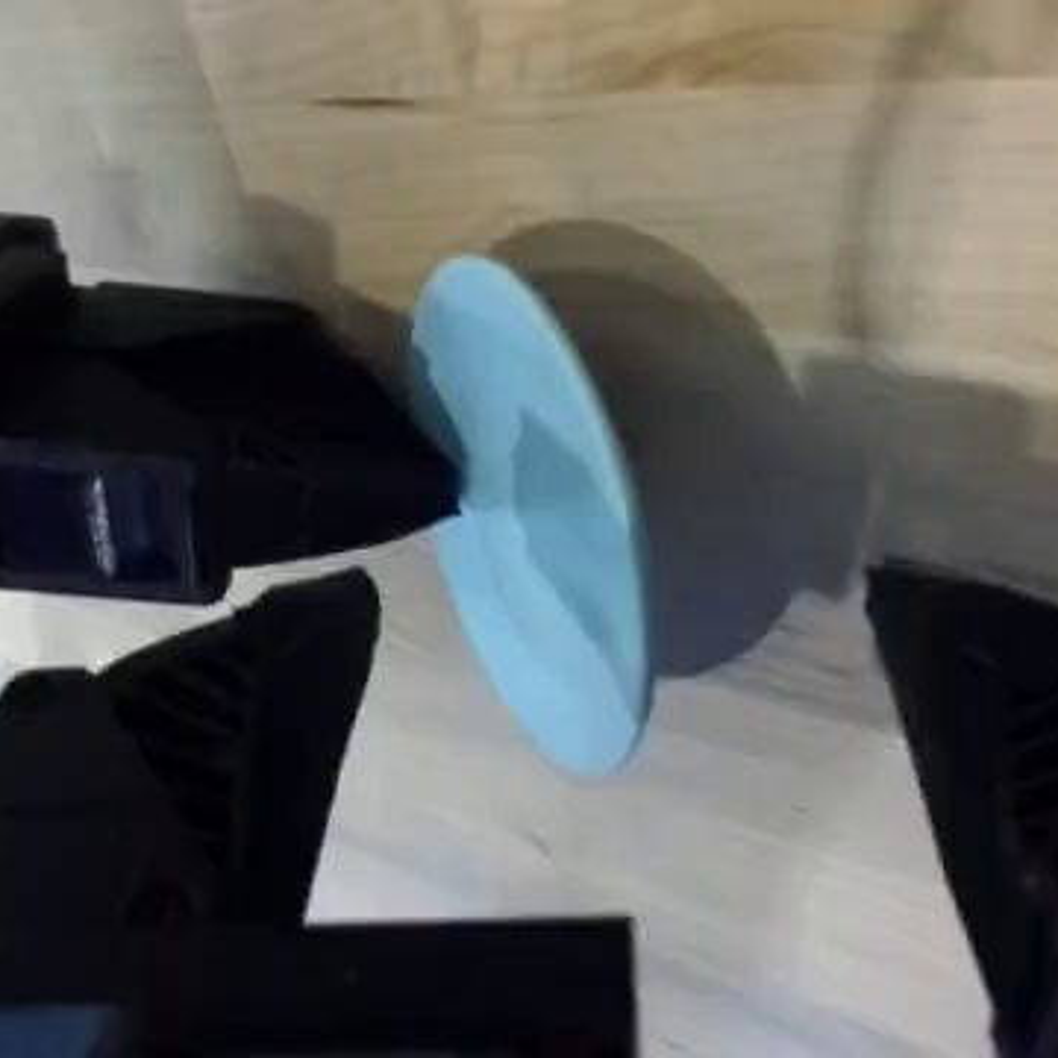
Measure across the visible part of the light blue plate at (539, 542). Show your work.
Real size ≈ 11.1 cm
Edge pixels: (497, 265), (576, 770)
Size in pixels = √((576 − 497)² + (770 − 265)²) = 511 px
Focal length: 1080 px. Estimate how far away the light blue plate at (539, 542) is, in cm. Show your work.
Distance = focal length × real size / size in pixels = 1080 × 11.1 / 511 = 23.5 cm
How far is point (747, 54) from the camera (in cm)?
19.7
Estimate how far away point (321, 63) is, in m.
0.250
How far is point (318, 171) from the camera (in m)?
0.264
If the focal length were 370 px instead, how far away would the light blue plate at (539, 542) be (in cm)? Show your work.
Distance = focal length × real size / size in pixels = 370 × 11.1 / 511 = 8.0 cm
